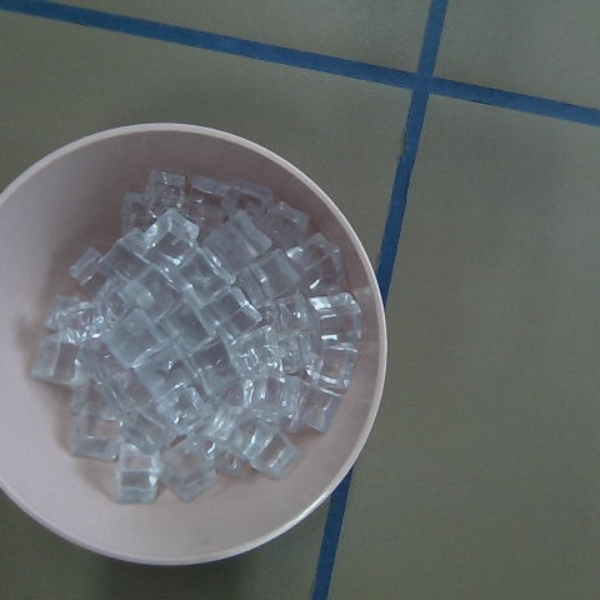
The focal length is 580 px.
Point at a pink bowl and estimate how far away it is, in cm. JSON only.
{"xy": [60, 209], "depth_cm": 29.1}
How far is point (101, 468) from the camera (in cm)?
31.0
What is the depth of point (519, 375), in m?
0.359
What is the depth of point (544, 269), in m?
0.356
